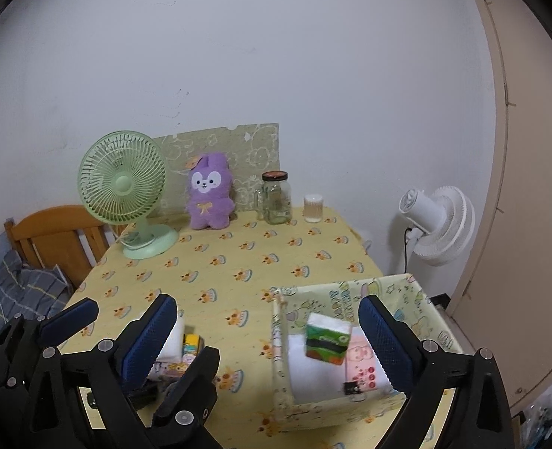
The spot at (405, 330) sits 3.0 inches from the camera.
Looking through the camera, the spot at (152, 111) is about 22.6 inches away.
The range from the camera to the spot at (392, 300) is 11.1 inches.
